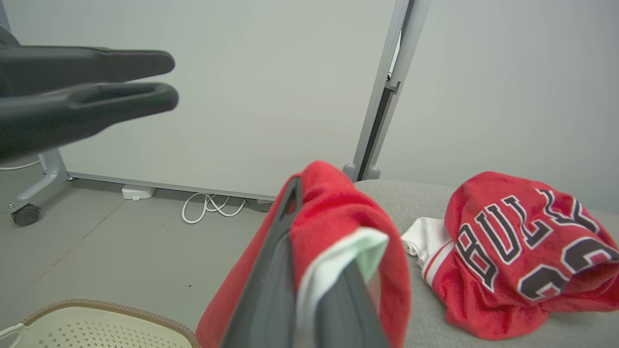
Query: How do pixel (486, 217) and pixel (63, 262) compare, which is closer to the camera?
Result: pixel (486, 217)
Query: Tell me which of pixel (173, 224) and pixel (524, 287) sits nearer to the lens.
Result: pixel (524, 287)
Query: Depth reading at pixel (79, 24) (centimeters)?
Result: 55.1 centimeters
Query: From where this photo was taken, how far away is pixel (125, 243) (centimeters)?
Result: 65.8 centimeters
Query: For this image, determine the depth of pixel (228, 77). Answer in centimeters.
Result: 61.8 centimeters
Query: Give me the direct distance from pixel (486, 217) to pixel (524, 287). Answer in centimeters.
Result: 7.0 centimeters
